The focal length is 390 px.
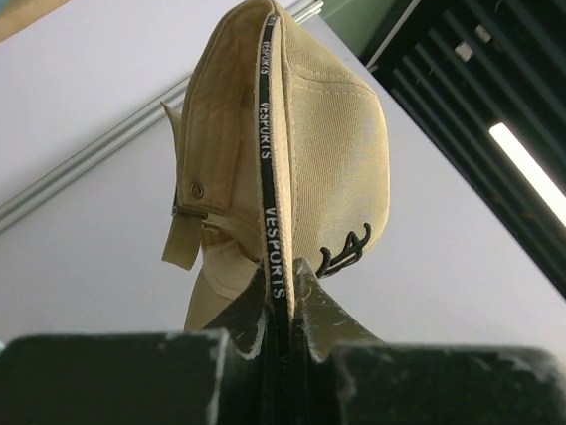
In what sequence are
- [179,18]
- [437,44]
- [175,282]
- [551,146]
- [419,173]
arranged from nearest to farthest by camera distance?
[179,18], [175,282], [419,173], [551,146], [437,44]

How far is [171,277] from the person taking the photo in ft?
2.336

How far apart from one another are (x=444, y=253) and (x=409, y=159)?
0.201 meters

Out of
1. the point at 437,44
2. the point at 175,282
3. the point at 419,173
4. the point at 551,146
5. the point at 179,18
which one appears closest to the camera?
the point at 179,18

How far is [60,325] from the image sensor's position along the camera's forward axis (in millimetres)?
674

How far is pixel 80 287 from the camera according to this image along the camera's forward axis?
2.255ft

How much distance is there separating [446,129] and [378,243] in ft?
6.917

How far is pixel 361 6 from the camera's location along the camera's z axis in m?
2.040

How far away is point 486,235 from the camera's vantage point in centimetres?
79.4

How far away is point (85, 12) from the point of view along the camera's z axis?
513 millimetres

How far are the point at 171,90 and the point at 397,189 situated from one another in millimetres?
486

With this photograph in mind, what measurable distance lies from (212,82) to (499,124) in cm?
254.2

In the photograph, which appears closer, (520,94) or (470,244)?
(470,244)

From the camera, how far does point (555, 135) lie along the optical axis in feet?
6.808

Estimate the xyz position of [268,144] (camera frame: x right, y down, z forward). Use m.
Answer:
(-0.004, -0.019, 0.108)

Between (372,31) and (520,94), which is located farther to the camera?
(372,31)

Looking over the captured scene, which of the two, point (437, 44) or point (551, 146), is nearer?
point (551, 146)

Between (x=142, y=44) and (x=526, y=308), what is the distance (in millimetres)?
876

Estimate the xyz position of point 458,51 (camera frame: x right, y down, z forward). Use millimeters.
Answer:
(1021, -940, 2249)

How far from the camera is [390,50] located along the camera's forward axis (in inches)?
98.26

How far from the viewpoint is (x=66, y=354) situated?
0.033 meters

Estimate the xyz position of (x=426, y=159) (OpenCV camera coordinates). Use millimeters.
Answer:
(295, -108, 797)

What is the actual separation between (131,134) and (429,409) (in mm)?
770
